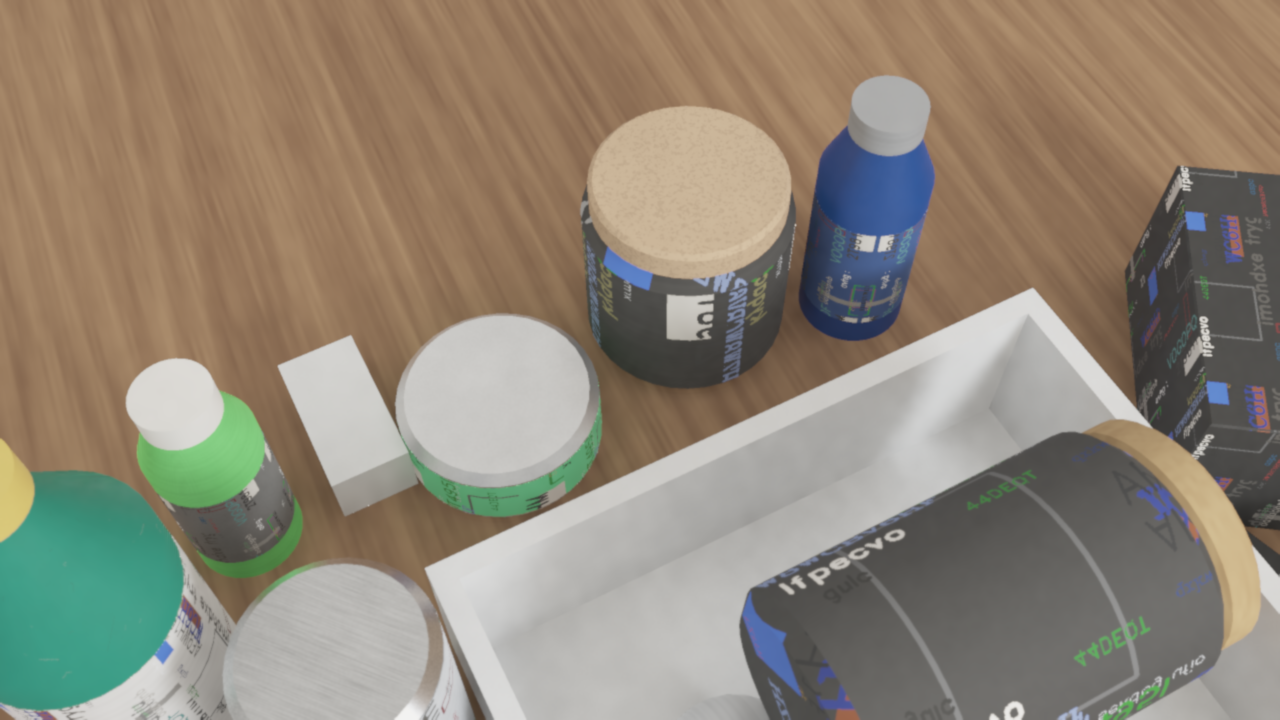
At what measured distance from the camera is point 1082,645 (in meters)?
0.377

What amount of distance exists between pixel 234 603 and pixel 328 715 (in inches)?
6.57

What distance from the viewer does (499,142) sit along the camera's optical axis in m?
0.663

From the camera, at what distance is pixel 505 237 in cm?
62.9

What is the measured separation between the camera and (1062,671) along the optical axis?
0.375 metres

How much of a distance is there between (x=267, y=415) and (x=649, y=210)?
0.198 meters

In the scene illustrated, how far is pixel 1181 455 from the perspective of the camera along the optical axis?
40.5cm

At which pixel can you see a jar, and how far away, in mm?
(687,245), 505 mm

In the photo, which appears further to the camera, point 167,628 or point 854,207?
point 854,207

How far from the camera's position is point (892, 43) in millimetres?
699

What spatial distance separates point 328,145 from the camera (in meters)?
0.663

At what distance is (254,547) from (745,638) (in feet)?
0.686

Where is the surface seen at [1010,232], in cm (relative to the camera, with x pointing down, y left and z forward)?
(-6.1, -17.9, 62.8)

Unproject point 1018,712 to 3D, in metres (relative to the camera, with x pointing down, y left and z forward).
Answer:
(0.101, -0.108, 0.372)

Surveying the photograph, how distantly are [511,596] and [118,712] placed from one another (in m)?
0.142

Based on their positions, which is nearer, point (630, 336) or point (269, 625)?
point (269, 625)

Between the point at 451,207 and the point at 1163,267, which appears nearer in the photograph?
the point at 1163,267

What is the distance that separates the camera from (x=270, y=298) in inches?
24.03
